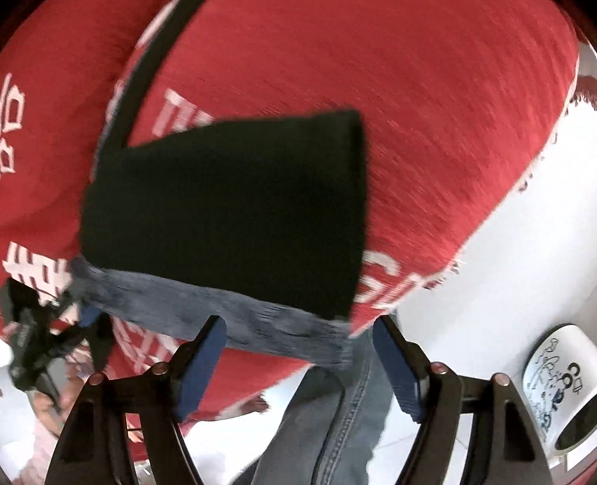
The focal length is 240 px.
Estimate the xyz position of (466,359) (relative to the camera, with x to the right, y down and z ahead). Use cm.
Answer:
(41.4, 28.0, 43.9)

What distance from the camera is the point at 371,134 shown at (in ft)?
0.371

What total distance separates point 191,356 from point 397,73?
0.527ft

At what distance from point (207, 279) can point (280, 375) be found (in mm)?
116

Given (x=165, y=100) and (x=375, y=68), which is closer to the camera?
(x=375, y=68)

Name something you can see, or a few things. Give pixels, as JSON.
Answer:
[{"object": "grey band", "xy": [233, 319]}, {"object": "black pants", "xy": [226, 209]}]

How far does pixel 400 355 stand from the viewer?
78mm

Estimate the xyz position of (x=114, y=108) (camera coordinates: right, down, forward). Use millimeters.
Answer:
(-268, -202, 238)

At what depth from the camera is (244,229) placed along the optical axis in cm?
13.7

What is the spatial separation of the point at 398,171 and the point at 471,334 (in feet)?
1.755

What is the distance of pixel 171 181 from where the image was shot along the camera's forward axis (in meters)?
0.143

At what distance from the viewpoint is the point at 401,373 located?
3.01 inches

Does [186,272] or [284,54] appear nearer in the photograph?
[284,54]

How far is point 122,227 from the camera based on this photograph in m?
0.167

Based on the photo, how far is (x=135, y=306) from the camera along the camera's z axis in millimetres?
183

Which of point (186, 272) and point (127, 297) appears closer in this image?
point (186, 272)

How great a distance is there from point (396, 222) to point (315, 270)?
0.169 ft

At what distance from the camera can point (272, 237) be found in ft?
0.440
